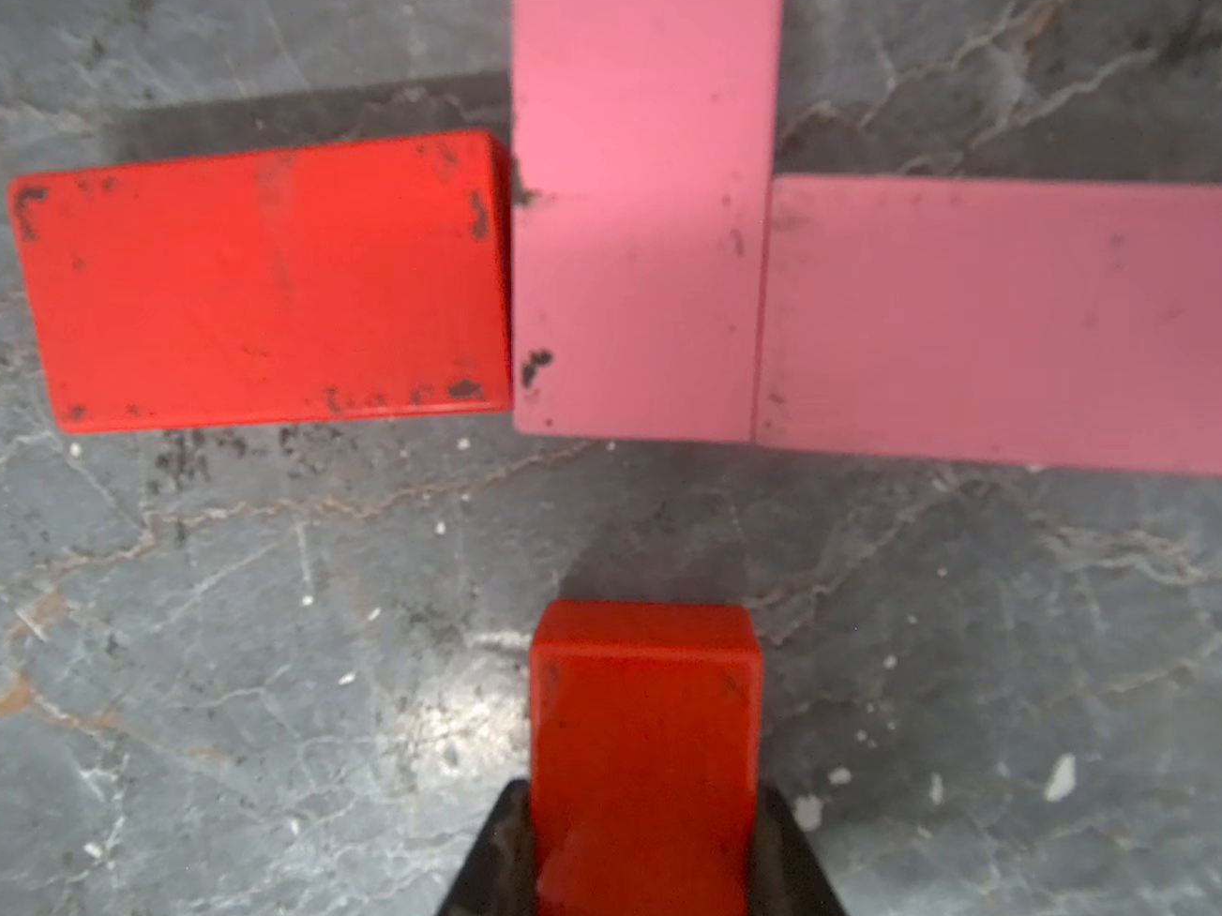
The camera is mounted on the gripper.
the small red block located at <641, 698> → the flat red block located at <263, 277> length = 67 mm
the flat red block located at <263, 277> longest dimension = 62 mm
